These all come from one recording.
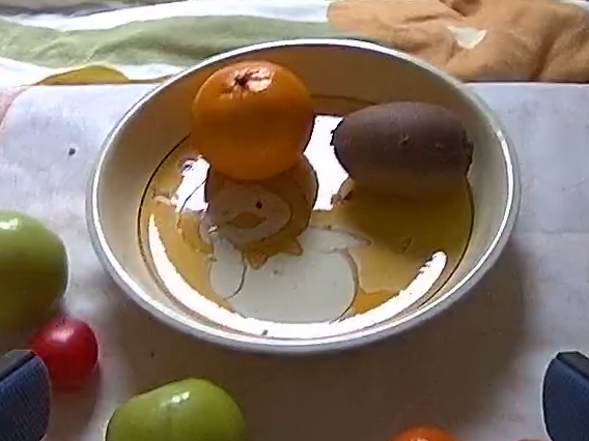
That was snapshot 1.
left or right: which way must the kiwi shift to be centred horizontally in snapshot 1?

left

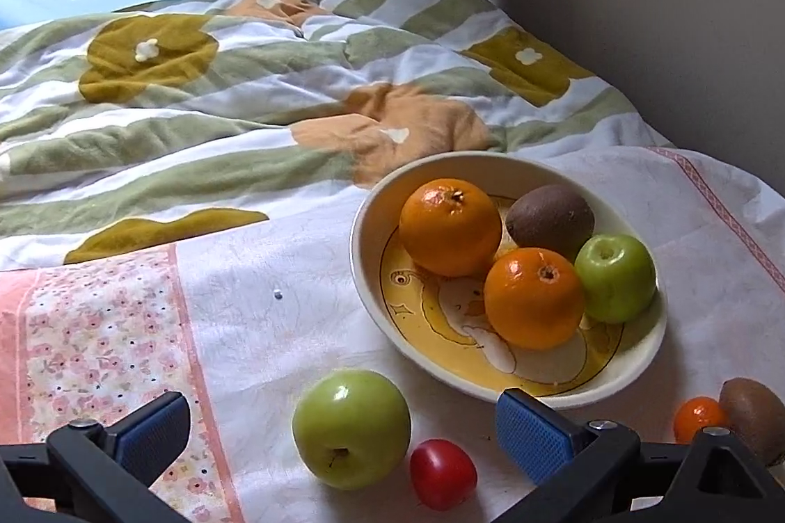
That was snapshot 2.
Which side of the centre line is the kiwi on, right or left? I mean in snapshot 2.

right

